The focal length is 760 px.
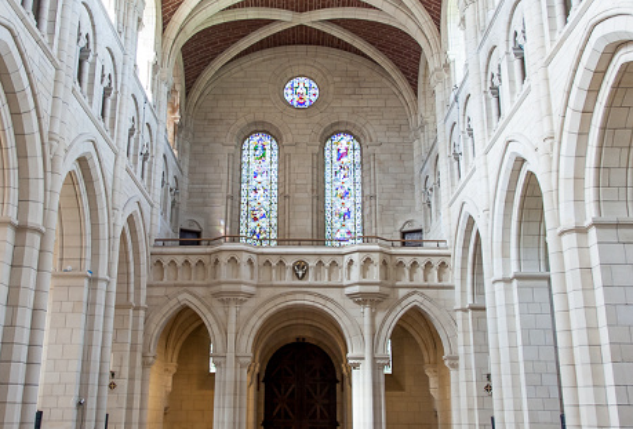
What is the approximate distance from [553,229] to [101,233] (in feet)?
28.2

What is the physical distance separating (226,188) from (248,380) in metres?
6.86

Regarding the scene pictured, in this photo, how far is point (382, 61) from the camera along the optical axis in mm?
25363

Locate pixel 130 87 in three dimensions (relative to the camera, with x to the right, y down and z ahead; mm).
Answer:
(-4280, -2916, 17327)

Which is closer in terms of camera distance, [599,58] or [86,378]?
[599,58]

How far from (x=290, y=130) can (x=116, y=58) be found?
10.0m

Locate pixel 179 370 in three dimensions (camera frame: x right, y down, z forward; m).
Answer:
(-4.33, 4.93, 24.26)

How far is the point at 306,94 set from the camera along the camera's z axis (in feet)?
86.0

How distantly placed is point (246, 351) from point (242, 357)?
0.69ft

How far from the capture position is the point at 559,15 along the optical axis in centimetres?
1183

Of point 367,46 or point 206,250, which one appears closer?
point 206,250

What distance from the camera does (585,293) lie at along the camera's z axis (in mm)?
10644

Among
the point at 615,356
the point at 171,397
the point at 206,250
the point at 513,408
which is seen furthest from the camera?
the point at 171,397

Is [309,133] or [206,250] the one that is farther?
[309,133]

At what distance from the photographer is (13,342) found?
10670 millimetres

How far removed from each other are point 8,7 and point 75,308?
19.7ft

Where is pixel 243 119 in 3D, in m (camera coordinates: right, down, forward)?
(-2.49, -3.25, 25.87)

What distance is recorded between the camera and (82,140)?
1356cm

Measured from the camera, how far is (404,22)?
22.2 meters

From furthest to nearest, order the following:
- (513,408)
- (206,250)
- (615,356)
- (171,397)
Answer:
1. (171,397)
2. (206,250)
3. (513,408)
4. (615,356)

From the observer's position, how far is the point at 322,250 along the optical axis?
20127 millimetres

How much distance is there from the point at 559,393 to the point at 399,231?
11.0 meters

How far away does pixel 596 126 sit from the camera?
35.0 feet
